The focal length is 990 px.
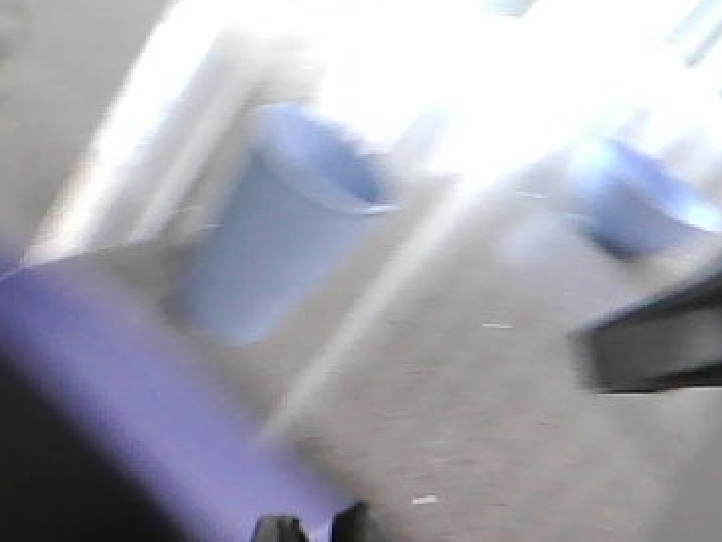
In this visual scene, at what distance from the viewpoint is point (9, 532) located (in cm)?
35.0

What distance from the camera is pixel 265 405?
0.498 m

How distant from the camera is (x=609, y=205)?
3.160 feet

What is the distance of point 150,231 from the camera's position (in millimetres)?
557

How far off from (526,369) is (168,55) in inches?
13.59

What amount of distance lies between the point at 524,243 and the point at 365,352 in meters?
0.318

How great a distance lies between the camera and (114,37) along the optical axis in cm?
70.7

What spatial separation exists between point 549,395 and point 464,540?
192mm

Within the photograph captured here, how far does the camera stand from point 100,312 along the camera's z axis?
236 mm

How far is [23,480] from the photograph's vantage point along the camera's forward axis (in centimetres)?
37.1

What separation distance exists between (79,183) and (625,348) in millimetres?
321

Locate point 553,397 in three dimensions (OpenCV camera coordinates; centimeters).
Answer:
(12.9, 8.5, 67.4)

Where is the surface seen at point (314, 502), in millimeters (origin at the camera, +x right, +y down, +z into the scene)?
(-10, 51, 220)

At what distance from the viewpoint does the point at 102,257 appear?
513 mm

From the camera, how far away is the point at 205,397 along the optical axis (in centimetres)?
22.9

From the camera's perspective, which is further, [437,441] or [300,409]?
[437,441]

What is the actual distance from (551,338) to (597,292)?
0.141 m

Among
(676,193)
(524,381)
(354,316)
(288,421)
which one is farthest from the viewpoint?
(676,193)

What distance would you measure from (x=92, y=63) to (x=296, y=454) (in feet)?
1.063

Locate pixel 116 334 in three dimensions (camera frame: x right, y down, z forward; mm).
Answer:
(-57, 15, 231)

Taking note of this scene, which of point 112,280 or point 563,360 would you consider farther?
point 563,360

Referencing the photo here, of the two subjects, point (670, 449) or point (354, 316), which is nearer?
point (354, 316)

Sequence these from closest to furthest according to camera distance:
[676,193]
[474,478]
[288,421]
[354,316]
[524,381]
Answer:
1. [288,421]
2. [474,478]
3. [354,316]
4. [524,381]
5. [676,193]
